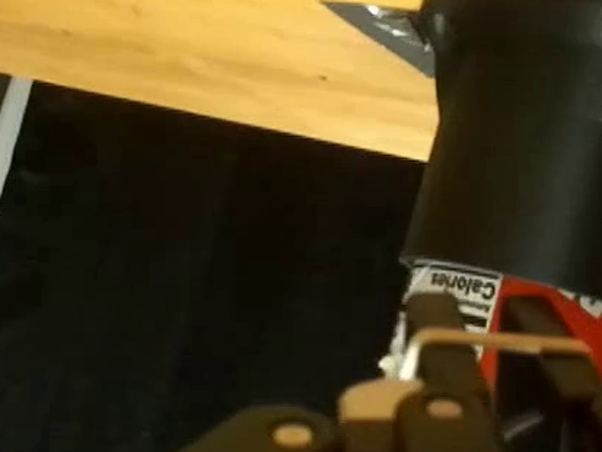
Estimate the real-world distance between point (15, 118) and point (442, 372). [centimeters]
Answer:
My estimate is 93.7 centimeters.
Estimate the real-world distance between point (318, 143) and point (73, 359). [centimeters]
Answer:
My estimate is 30.2 centimeters.
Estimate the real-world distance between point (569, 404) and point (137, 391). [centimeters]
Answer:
My estimate is 83.1 centimeters.
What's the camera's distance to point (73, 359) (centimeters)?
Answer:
Close to 96.9 centimeters.
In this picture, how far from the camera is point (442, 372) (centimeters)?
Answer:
I'd estimate 13.9 centimeters.
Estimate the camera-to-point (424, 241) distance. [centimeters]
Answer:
That's 27.5 centimeters.
